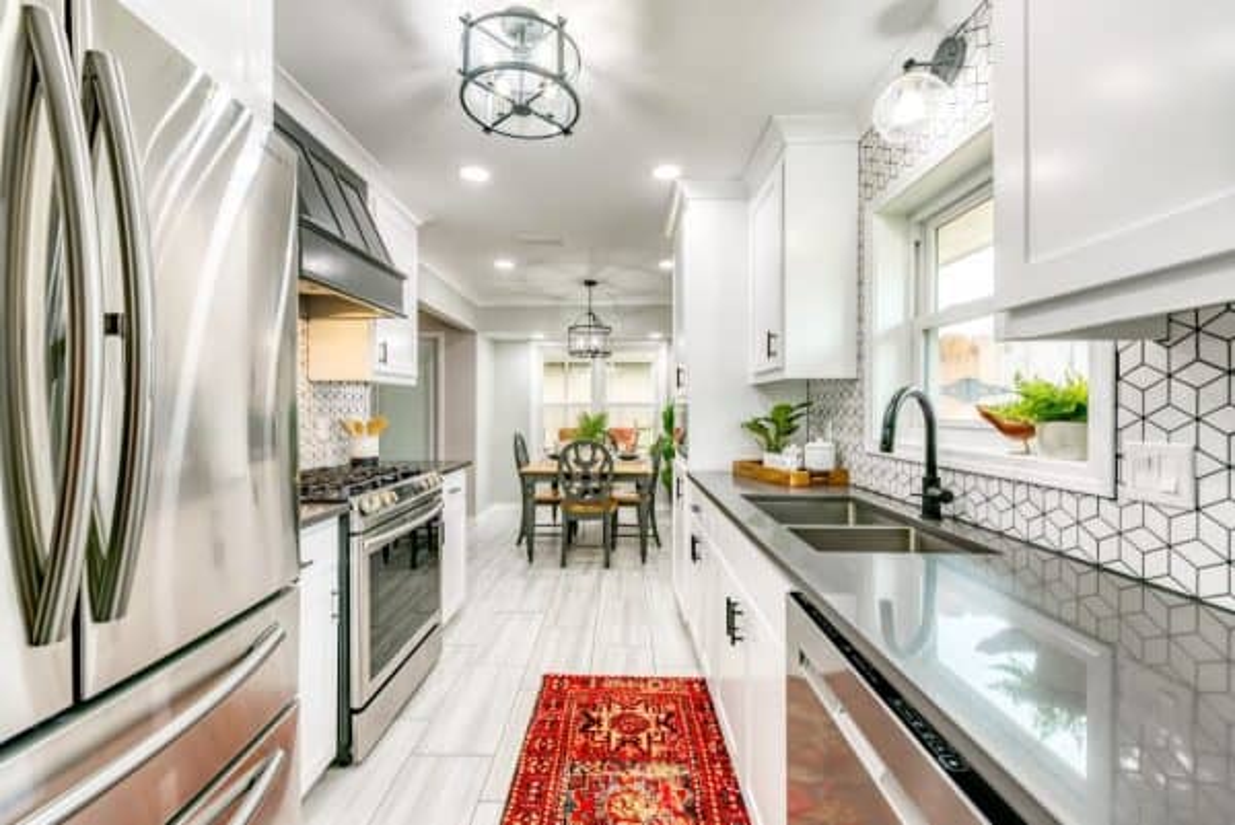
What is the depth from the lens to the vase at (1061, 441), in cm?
136.2
